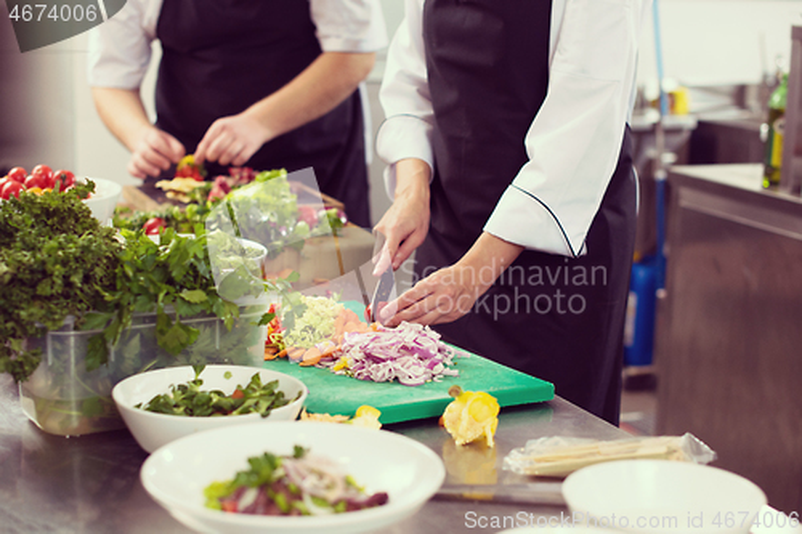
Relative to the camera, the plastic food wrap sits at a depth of 1.31 m.
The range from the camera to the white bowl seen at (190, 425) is 1.29 m.
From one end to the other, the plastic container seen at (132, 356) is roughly 0.29 m.
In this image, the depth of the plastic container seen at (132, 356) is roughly 1.41 m.
